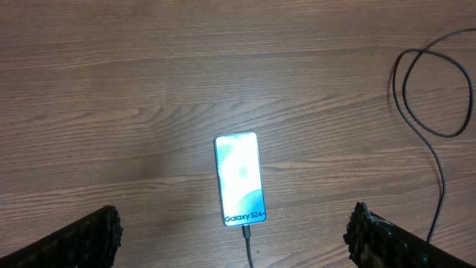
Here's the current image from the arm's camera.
the glowing phone seen at (239, 179) L-R distance from jaws: 0.2 centimeters right.
the glowing phone seen at (239, 179) forward distance from tips along the tool axis: 27.7 centimeters.
